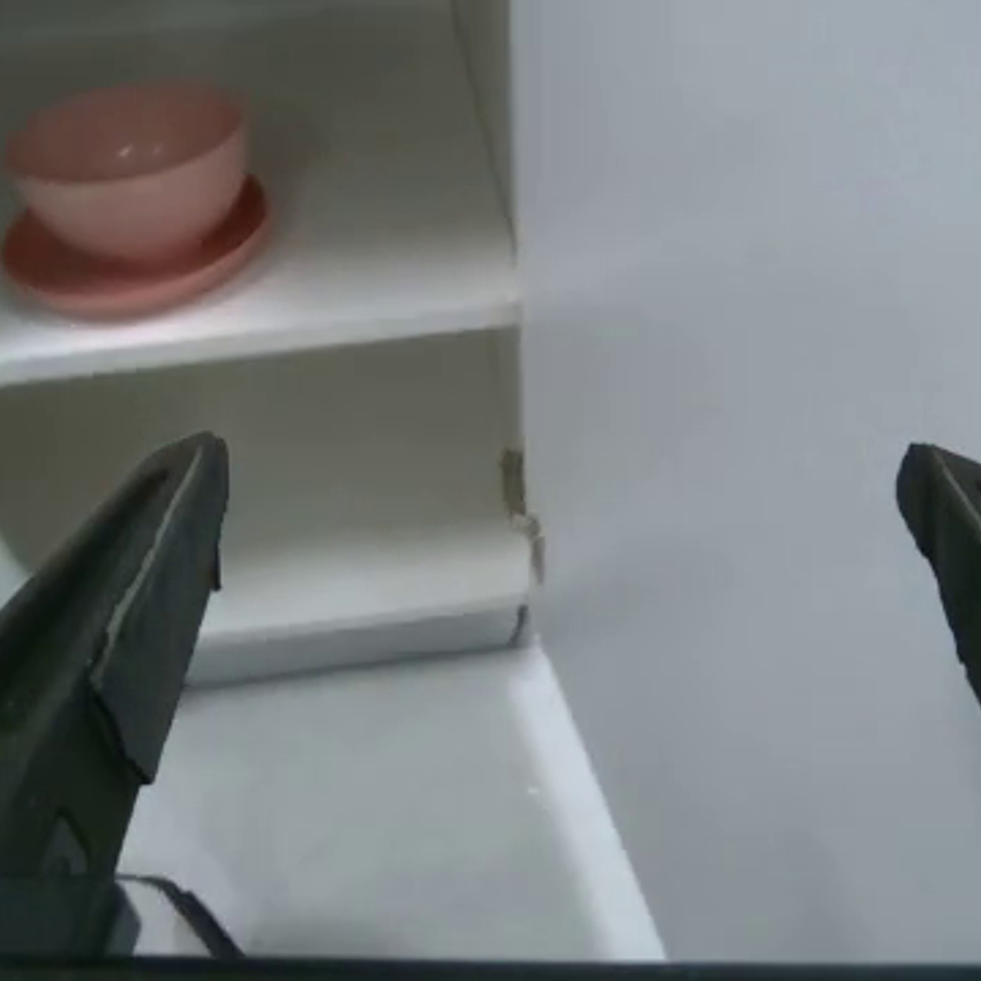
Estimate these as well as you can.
Operator: the depth at the pink bowl at (129,153)? Answer in centimeters.
Robot: About 59.7 cm.
Operator: Tell me how wide the pink bowl at (129,153) is. Answer in centimeters.
Robot: About 12.5 cm.
Operator: what depth is the pink dish at (80,284) at
Answer in centimeters.
Robot: About 53.3 cm.
Operator: I'm wondering how far the pink bowl at (129,153) is from the pink dish at (80,284). Answer in centimeters.
Robot: About 12.2 cm.
